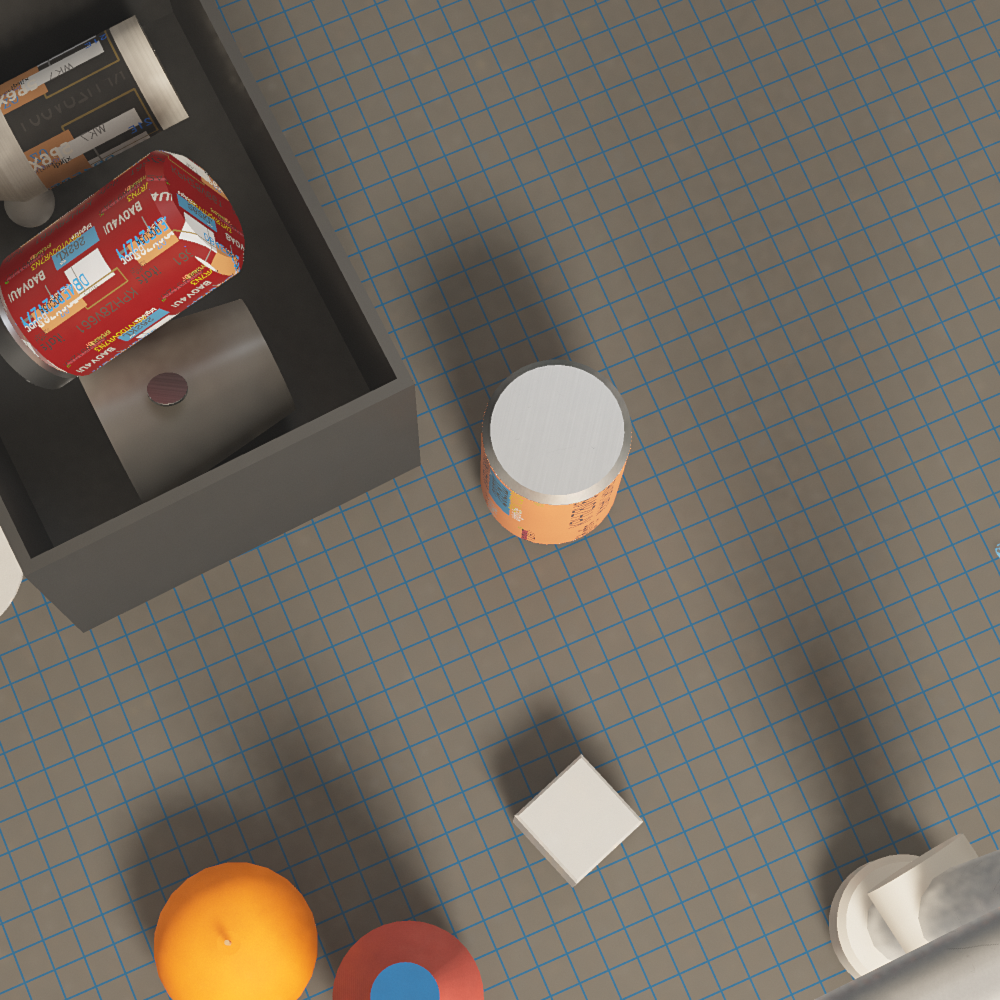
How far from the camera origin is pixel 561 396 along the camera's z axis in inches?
45.38

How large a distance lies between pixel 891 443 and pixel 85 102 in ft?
1.520

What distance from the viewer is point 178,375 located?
1171 mm

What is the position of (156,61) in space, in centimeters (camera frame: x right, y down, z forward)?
(-17.7, -22.6, 120.4)

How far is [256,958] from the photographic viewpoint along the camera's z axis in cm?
113.0

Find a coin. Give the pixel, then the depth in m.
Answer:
[167,389], 1.166 m

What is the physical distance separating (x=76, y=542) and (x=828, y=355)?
43.5 centimetres

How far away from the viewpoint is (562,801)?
3.856 ft

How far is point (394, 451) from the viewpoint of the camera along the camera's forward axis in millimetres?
1198

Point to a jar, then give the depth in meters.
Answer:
(116, 269), 1.100 meters

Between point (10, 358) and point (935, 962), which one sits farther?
point (10, 358)

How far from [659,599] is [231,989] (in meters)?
0.305

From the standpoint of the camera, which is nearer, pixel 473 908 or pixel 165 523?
pixel 165 523

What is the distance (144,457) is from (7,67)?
0.826ft

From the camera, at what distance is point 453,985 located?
1.044 metres

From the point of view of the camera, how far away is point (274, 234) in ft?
4.199

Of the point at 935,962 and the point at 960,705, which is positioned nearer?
the point at 935,962

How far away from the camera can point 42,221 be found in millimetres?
1264

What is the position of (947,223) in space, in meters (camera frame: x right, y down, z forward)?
(0.247, -0.153, 1.290)
